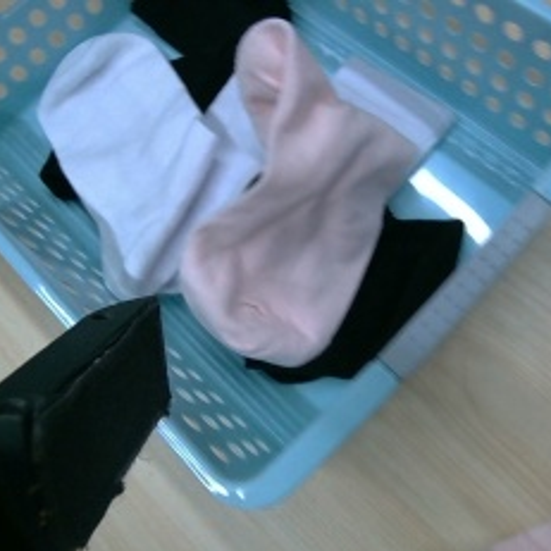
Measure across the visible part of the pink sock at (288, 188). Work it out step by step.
Actual span ≈ 11.3 cm
Edge pixels: (218, 337), (334, 91)
Span in the image = √((334 − 218)² + (337 − 91)²) = 272 px
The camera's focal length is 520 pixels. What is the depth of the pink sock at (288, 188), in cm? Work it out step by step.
Distance from the camera = focal length × actual span / span in the image = 520 × 11.3 / 272 = 21.6 cm
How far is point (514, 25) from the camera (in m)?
0.209
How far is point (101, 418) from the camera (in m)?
0.070
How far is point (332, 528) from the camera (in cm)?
23.1
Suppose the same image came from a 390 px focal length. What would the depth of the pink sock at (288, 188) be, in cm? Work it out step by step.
Distance from the camera = focal length × actual span / span in the image = 390 × 11.3 / 272 = 16.2 cm
